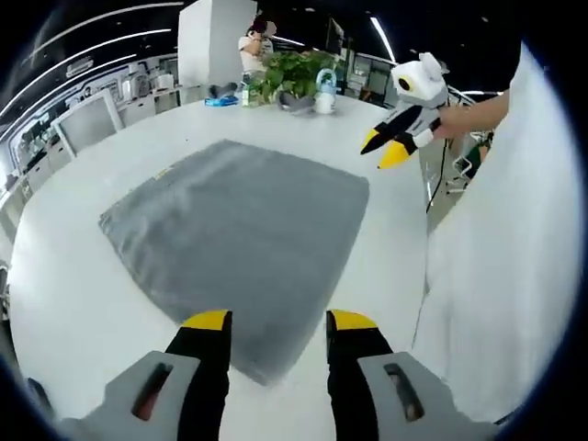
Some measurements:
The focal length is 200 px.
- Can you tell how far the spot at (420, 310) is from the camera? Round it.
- 7 inches
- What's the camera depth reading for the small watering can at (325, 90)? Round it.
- 26 inches
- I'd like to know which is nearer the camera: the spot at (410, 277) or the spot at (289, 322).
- the spot at (289, 322)
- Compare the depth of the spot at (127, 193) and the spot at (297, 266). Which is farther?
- the spot at (127, 193)
